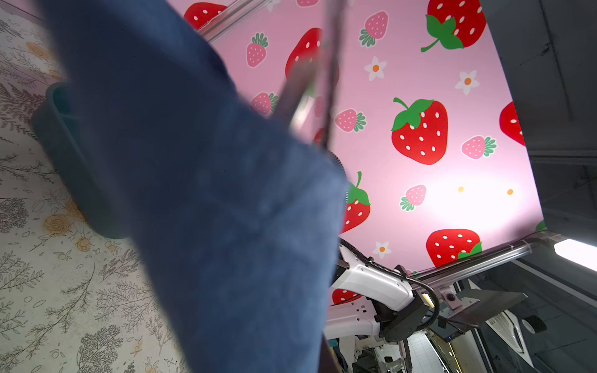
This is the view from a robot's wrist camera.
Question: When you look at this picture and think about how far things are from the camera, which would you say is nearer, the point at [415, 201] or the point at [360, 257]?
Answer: The point at [360, 257]

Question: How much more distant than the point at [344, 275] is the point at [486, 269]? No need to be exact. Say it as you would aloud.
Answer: Thirteen inches

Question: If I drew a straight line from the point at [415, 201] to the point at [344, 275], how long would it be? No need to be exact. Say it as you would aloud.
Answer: Nineteen inches

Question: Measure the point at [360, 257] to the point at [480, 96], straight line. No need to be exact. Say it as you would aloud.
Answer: Twenty-four inches

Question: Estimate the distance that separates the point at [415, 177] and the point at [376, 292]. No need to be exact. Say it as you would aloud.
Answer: Seventeen inches

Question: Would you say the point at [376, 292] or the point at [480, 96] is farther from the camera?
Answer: The point at [480, 96]

